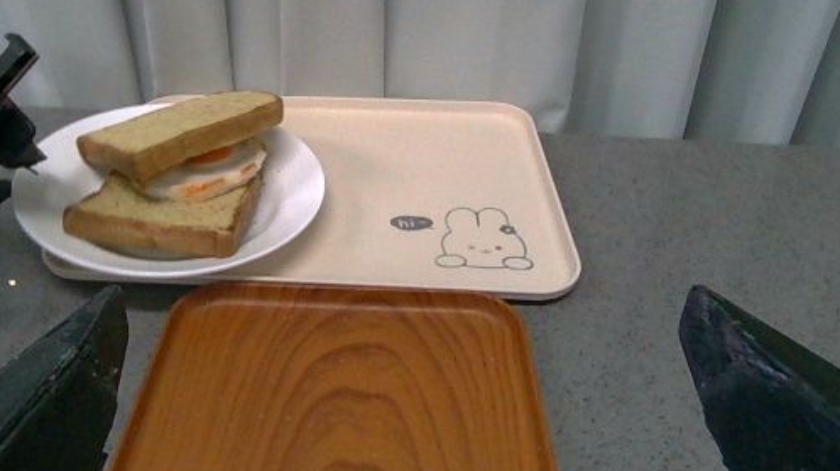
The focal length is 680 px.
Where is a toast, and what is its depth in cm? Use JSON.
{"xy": [159, 139], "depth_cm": 49.3}
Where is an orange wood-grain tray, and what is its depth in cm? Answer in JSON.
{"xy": [343, 417], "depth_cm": 36.6}
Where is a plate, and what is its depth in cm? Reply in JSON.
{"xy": [43, 189], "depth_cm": 51.7}
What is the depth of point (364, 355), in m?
0.40
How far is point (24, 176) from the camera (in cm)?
52.4
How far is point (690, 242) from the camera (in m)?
0.50
